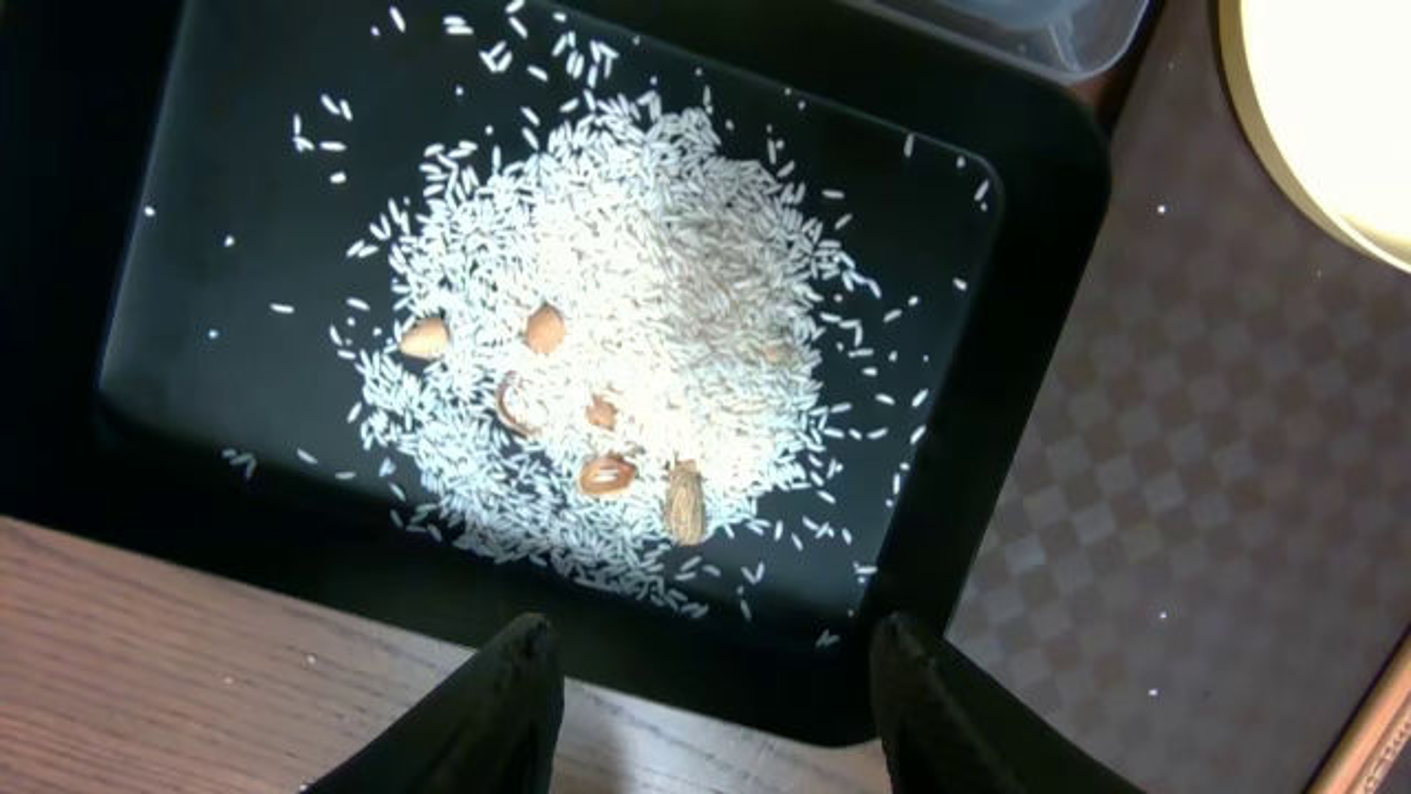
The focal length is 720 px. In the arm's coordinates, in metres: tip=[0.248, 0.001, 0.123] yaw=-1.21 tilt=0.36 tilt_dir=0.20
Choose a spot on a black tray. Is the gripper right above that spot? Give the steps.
Black tray: pixel (199, 133)
Spot straight below the gripper: (682, 465)
Error right in the picture ≈ -0.141 m
Error up in the picture ≈ 0.098 m
Picture right, in the arm's axes = (cos(yaw), sin(yaw)) = (cos(-1.21), sin(-1.21)) = (0.353, -0.936)
Picture up, in the arm's axes = (-sin(yaw), cos(yaw)) = (0.936, 0.353)
Move = error right × picture right + error up × picture up = -0.141 × (0.353, -0.936) + 0.098 × (0.936, 0.353) = (0.042, 0.167) m
Goal = tip + move = (0.248, 0.001) + (0.042, 0.167) = (0.290, 0.168) m
Length of the move = √(0.042² + 0.167²) = 0.172 m
Lined up (within 0.02 m)? 0.172 ≥ 0.02, so no
